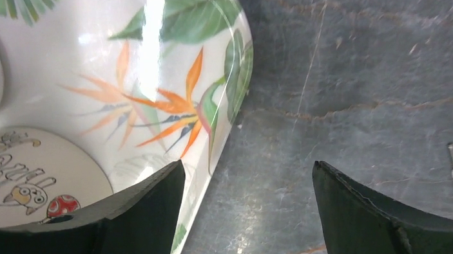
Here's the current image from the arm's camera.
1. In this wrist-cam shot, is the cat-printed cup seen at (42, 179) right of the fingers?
Nope
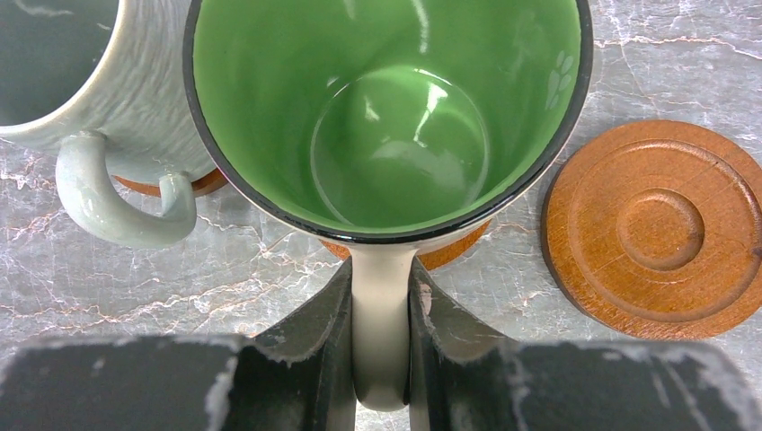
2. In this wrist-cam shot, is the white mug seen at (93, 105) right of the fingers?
Nope
